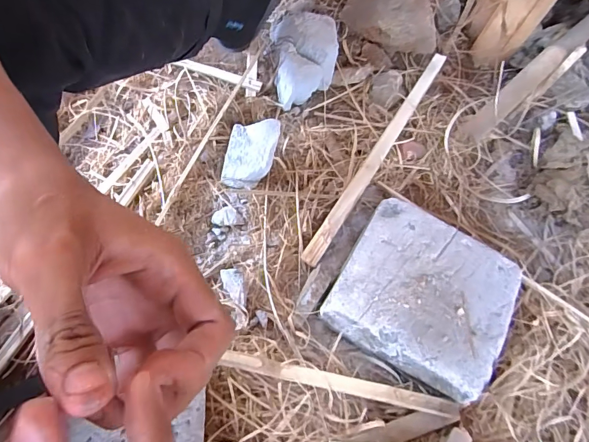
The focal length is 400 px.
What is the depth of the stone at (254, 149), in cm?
64.4
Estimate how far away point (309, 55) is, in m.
0.74
